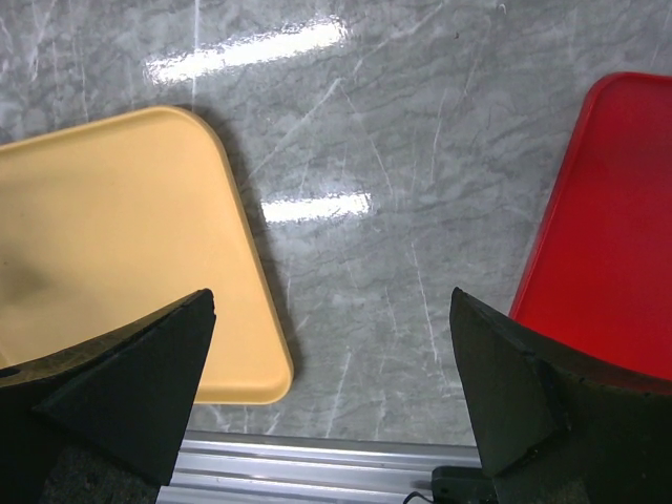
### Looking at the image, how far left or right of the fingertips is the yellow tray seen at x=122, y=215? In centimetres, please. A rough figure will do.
Best guess: 15 centimetres to the left.

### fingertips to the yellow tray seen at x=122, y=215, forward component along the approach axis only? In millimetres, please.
About 118 millimetres.

